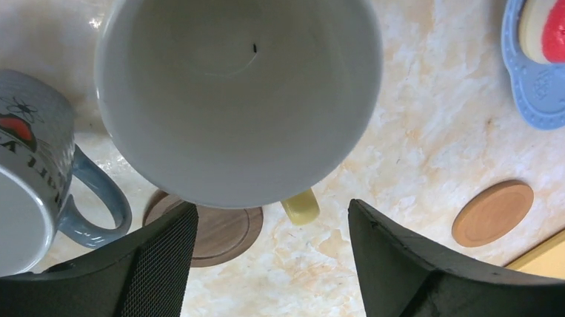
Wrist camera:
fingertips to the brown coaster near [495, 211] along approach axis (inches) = 3.8
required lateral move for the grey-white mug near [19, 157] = left
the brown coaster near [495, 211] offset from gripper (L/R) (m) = 0.232 right
